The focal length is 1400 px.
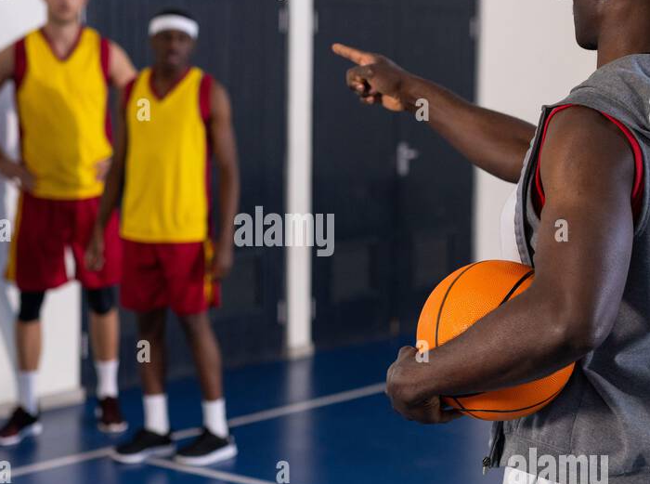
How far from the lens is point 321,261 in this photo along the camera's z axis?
7.88m

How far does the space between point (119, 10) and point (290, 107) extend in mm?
1292

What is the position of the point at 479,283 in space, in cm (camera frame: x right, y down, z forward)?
(20, 5, 181)

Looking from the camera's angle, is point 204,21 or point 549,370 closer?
point 549,370

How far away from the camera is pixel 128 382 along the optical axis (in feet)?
22.5

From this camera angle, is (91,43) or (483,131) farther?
(91,43)

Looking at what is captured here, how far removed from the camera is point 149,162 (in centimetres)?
542

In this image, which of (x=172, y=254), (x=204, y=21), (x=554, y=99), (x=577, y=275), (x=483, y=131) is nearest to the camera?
(x=577, y=275)

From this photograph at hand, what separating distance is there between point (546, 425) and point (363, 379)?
17.7ft

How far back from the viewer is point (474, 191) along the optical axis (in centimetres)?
901

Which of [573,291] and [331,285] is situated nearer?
[573,291]

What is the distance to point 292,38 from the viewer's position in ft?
24.8

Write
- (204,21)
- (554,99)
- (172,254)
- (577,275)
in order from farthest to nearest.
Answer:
1. (554,99)
2. (204,21)
3. (172,254)
4. (577,275)

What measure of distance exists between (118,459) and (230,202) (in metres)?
1.10

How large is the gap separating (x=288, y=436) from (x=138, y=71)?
6.34 feet

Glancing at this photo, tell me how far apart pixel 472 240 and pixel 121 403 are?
3.25 m

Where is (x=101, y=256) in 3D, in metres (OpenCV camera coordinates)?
(-0.90, 0.06, 5.59)

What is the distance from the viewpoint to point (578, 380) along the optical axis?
5.69ft

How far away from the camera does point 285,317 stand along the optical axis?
7.68 meters

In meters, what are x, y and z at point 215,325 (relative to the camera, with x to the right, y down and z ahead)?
(-0.57, 0.44, 7.28)

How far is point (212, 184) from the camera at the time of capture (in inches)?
289

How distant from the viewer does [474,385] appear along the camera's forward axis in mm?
1631

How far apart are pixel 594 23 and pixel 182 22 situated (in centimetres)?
382
